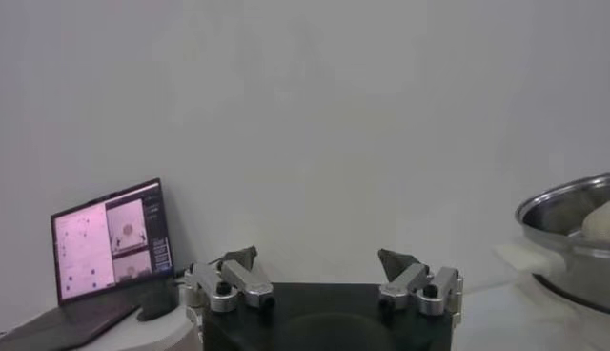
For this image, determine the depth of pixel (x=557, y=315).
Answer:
Around 33.7 cm.
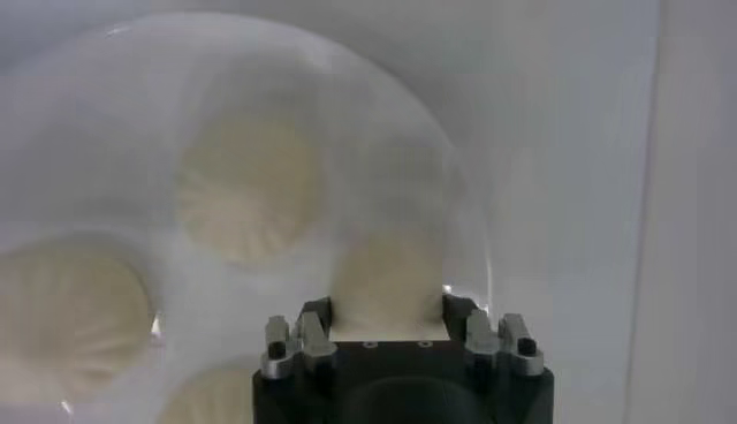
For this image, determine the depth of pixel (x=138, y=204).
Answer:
Around 20.9 cm.
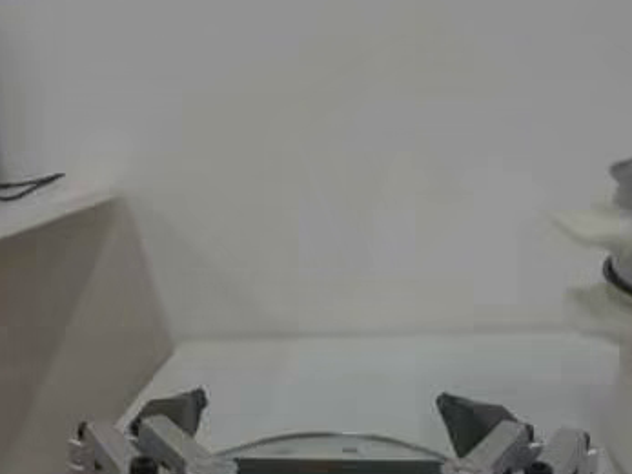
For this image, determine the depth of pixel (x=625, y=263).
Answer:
Around 38.8 cm.
